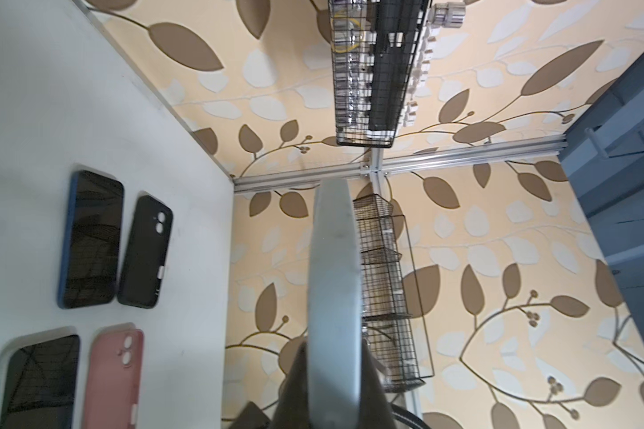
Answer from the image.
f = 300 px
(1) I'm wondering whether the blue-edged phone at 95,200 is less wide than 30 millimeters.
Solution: no
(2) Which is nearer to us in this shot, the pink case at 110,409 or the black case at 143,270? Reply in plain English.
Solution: Measured from the camera, the closer of the pink case at 110,409 and the black case at 143,270 is the pink case.
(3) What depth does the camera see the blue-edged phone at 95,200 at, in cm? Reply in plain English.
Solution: From where the picture was taken, the blue-edged phone at 95,200 is about 36.6 centimeters away.
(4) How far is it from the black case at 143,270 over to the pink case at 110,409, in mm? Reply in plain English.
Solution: A string stretched from the black case at 143,270 to the pink case at 110,409 would measure 157 millimeters.
